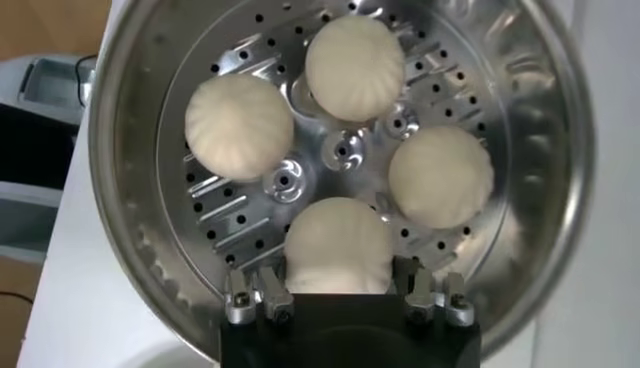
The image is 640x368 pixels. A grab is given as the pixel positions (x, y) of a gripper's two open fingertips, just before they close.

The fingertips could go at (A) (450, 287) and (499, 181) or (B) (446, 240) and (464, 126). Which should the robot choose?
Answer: B

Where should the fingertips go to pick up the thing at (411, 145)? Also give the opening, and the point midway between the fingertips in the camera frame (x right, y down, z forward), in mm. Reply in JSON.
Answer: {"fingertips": [[422, 121], [447, 237]], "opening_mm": 90, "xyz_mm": [84, -5, 248]}

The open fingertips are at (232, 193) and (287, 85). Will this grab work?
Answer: Yes

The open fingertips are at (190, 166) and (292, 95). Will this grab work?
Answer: Yes

